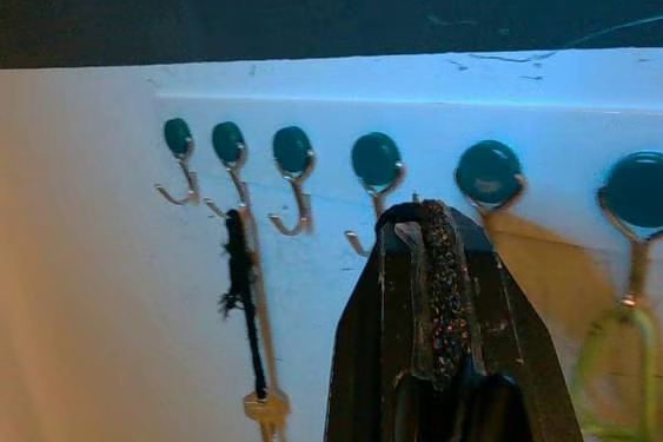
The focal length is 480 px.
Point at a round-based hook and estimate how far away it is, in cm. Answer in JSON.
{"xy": [490, 179], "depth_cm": 14.0}
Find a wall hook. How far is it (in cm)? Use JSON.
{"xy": [177, 132], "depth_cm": 24.7}
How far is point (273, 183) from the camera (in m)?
0.21
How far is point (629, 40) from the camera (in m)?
0.12
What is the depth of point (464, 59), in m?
0.14
